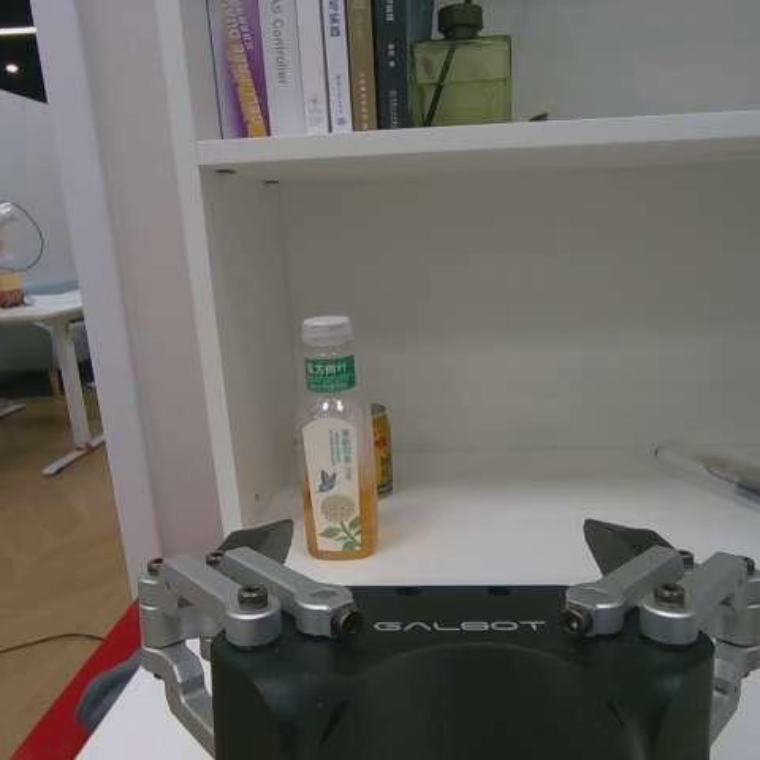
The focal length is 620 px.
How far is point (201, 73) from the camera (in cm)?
49.0
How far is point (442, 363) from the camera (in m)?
0.749
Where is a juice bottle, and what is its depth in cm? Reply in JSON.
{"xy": [333, 423], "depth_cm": 49.7}
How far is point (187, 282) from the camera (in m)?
0.742
